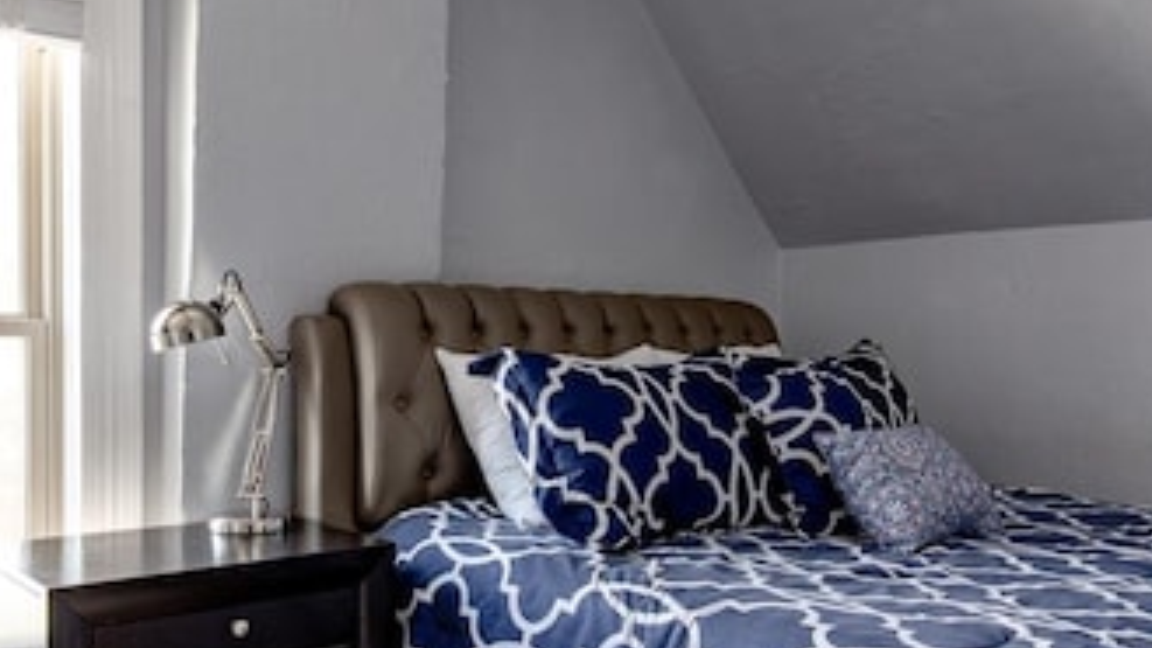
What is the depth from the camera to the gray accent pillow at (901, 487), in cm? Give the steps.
Edge pixels: (835, 490), (992, 490)
Actual size across the line of sight ≈ 30.3 cm
Size in pixels = 992 − 835 = 157 px
Focal length ≈ 1090 px
Depth = focal length × actual size ÷ size in pixels = 1090 × 30.3 ÷ 157 = 210.4 cm
